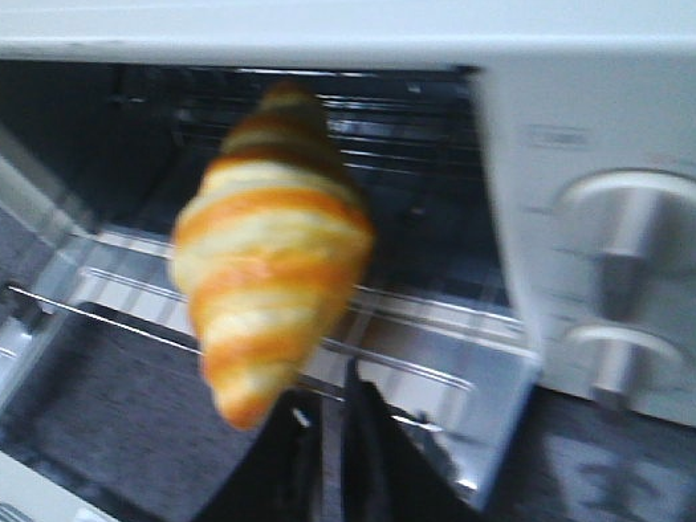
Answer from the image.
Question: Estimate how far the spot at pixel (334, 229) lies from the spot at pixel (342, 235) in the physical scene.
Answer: 0.4 centimetres

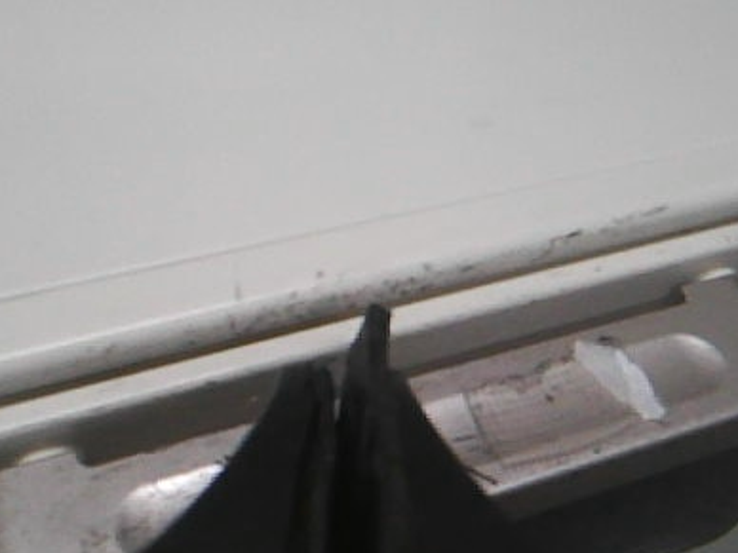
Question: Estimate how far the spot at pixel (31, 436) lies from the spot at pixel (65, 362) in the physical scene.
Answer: 1.2 centimetres

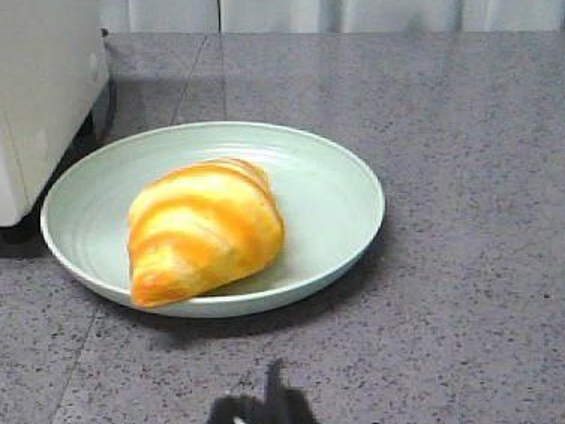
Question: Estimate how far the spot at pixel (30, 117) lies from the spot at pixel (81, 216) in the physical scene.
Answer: 6.6 centimetres

